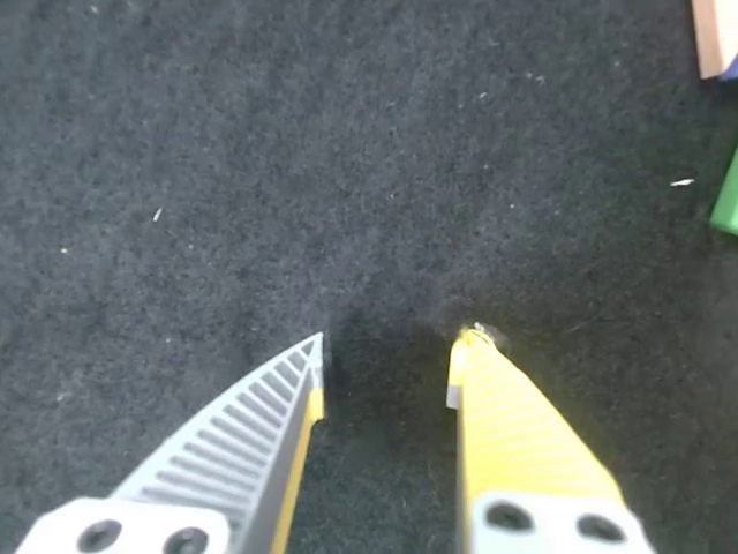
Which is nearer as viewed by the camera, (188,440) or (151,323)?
(188,440)

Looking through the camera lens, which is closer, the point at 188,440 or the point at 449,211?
the point at 188,440

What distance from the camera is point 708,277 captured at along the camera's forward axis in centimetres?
12.6

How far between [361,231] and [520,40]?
0.181ft

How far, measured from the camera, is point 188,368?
13.4cm

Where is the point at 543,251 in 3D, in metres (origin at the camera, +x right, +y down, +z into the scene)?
(0.045, -0.005, 0.126)

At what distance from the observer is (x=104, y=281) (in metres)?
0.130

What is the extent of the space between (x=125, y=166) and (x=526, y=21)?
9.7 centimetres

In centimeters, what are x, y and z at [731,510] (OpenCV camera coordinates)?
(10.0, 6.4, 13.9)

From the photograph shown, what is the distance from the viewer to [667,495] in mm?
138

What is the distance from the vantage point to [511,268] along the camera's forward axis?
0.127 m

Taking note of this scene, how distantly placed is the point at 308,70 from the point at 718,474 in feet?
0.477

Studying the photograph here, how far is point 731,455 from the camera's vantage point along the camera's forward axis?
135 mm

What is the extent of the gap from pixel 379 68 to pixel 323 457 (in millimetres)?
97

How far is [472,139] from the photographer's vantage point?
12.1 centimetres

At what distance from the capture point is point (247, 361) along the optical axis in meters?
0.133

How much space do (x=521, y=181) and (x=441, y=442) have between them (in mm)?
69

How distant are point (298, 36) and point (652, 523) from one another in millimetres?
152

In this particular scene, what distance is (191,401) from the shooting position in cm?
13.6

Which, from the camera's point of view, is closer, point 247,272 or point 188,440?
point 188,440

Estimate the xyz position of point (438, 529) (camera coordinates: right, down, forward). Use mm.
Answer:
(22, 69, 141)
